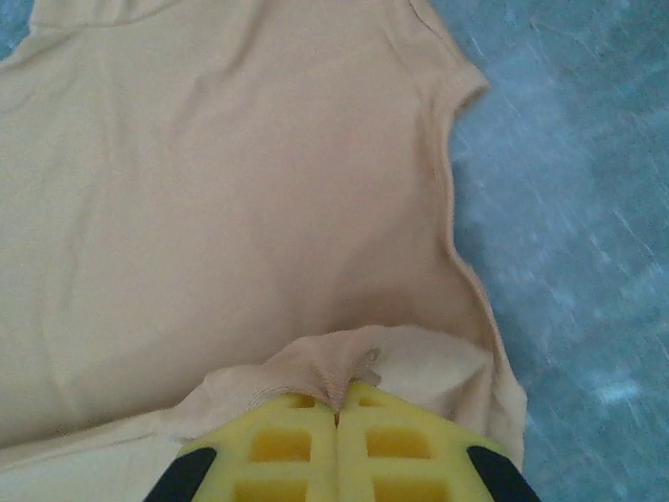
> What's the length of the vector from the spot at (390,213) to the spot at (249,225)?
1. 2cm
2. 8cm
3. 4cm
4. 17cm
2. 8cm
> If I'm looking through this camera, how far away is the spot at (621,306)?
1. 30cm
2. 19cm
2. 19cm
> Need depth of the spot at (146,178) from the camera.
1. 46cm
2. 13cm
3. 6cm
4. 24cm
4. 24cm
